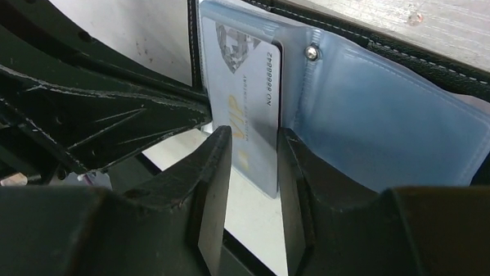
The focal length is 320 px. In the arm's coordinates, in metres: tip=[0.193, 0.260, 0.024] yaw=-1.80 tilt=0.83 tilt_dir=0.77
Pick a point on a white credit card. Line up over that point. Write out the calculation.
White credit card: at (242, 63)
Where the gripper would land: (264, 127)
Error right in the picture ~ -0.012 m
Error up in the picture ~ 0.029 m
Picture right, in the arm's axes = (cos(yaw), sin(yaw)) = (cos(-1.80), sin(-1.80)) = (-0.227, -0.974)
Picture up, in the arm's axes = (-sin(yaw), cos(yaw)) = (0.974, -0.227)
Move = error right * picture right + error up * picture up = -0.012 * (-0.227, -0.974) + 0.029 * (0.974, -0.227) = (0.031, 0.005) m
Target = tip + move = (0.193, 0.260) + (0.031, 0.005) = (0.224, 0.265) m
Length of the move = sqrt(0.031**2 + 0.005**2) = 0.031 m
Lined up already (within 0.02 m)? 0.031 >= 0.02, so no
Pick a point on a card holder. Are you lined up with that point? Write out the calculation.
Card holder: at (386, 141)
Where the gripper would land: (264, 127)
Error right in the picture ~ 0.054 m
Error up in the picture ~ 0.014 m (as if seen from straight overhead; perspective puts the point's pixel below the landing spot)
Picture right, in the arm's axes = (cos(yaw), sin(yaw)) = (cos(-1.80), sin(-1.80)) = (-0.227, -0.974)
Picture up, in the arm's axes = (-sin(yaw), cos(yaw)) = (0.974, -0.227)
Move = error right * picture right + error up * picture up = 0.054 * (-0.227, -0.974) + 0.014 * (0.974, -0.227) = (0.001, -0.056) m
Target = tip + move = (0.193, 0.260) + (0.001, -0.056) = (0.194, 0.204) m
Length of the move = sqrt(0.001**2 + (-0.056)**2) = 0.056 m
Lined up (within 0.02 m)? 0.056 >= 0.02, so no
